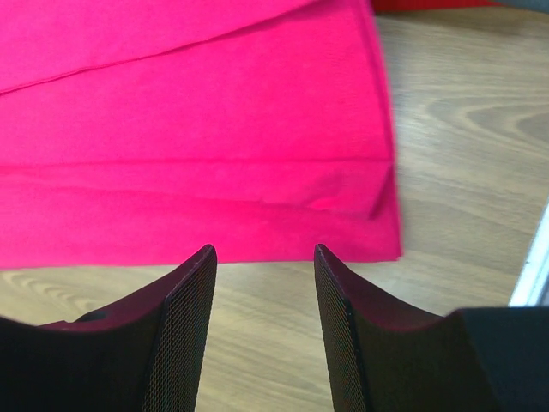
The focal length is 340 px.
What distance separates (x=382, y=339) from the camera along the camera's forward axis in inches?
2.11

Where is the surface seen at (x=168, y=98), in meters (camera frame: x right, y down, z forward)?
(-0.080, -0.081, 0.247)

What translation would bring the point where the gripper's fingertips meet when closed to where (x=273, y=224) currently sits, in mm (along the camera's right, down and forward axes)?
(3, -8, 91)

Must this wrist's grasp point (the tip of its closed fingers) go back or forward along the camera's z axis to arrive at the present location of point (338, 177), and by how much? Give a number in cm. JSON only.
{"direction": "forward", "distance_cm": 7.2}

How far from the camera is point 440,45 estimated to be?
20.0 centimetres

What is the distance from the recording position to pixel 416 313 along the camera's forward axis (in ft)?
0.244

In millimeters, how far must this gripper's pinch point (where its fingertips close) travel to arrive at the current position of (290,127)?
107

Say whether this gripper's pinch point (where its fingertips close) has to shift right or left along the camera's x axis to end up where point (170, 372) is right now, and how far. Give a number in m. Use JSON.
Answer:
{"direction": "left", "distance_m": 0.022}

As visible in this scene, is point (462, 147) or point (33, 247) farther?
point (33, 247)

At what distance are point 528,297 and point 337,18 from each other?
209 millimetres

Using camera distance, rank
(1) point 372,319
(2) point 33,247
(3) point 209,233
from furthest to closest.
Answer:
(2) point 33,247, (3) point 209,233, (1) point 372,319

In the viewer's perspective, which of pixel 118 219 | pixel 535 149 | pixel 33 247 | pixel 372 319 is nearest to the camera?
pixel 372 319

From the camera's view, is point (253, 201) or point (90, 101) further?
point (90, 101)

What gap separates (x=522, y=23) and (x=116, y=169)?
288mm

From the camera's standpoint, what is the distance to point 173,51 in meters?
0.241

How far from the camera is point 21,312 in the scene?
0.322 m

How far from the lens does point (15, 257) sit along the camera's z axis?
1.025 feet

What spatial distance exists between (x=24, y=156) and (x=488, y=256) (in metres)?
0.371

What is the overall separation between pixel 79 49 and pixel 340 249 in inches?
9.98

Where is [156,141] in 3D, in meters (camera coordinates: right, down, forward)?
(-0.091, -0.050, 0.254)

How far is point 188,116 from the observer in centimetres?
24.4

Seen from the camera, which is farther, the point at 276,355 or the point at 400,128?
the point at 276,355

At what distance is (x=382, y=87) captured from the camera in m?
0.210

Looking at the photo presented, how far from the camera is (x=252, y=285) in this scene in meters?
0.254

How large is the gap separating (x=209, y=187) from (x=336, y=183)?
0.091m

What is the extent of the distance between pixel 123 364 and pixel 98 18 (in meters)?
0.280

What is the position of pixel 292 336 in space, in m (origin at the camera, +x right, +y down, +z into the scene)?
(0.011, 0.096, 0.251)
